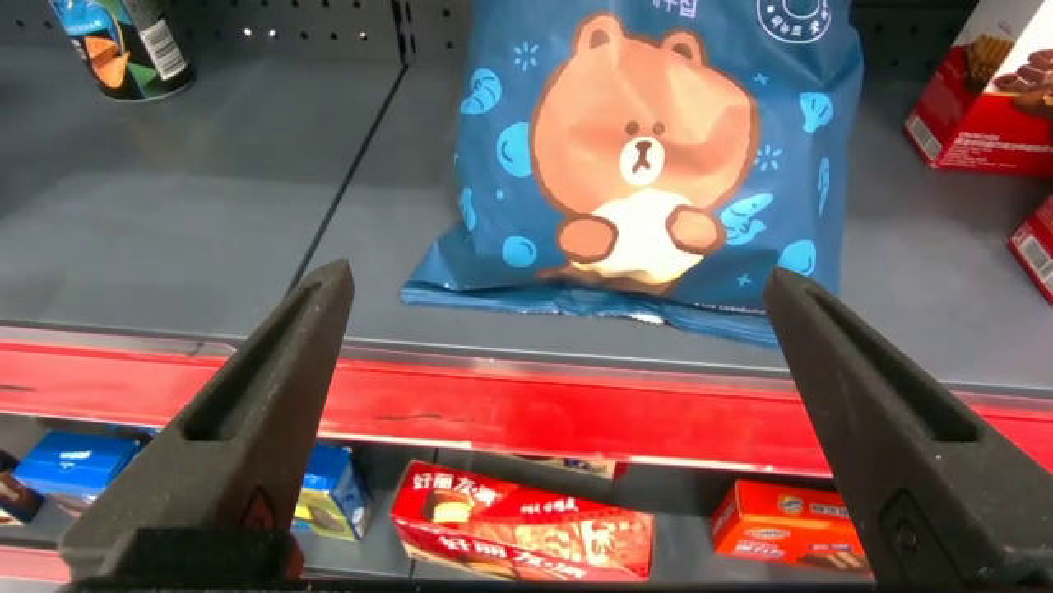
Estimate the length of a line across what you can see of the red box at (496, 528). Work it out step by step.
Real size ≈ 21.9 cm
Edges: (393, 504), (649, 564)
Size in pixels = √((649 − 393)² + (564 − 504)²) = 263 px
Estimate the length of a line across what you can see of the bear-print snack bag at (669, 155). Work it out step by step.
Real size ≈ 14.2 cm
Edges: (460, 131), (846, 177)
Size in pixels = √((846 − 460)² + (177 − 131)²) = 389 px
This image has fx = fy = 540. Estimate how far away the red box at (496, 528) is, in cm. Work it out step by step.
Depth = focal length × real size / size in pixels = 540 × 21.9 / 263 = 45.0 cm
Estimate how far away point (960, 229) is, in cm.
26.5
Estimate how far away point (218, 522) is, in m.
0.066
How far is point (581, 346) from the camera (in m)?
0.219
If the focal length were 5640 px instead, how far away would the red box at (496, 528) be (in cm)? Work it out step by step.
Depth = focal length × real size / size in pixels = 5640 × 21.9 / 263 = 469.6 cm
